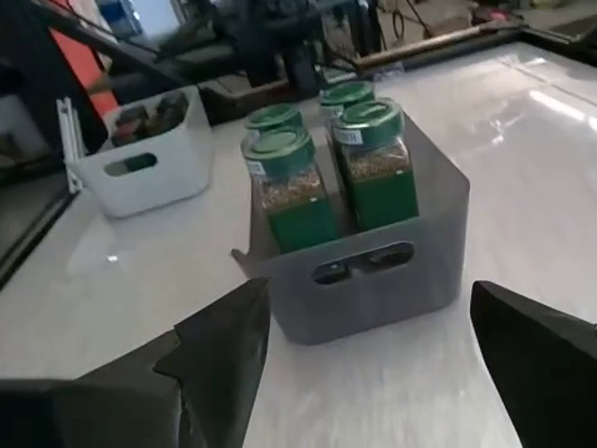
Pixel [439, 388] has a depth from the camera of 20.7 centimetres.
Looking through the camera, pixel [106, 188] is about 47.5 centimetres away.
The z-distance from the camera to pixel [557, 371] is 6.7 centimetres.
The estimated depth of pixel [31, 352] from the camera is 32.6 centimetres.
In this image, the depth of pixel [435, 218] is roughly 20.7 centimetres.
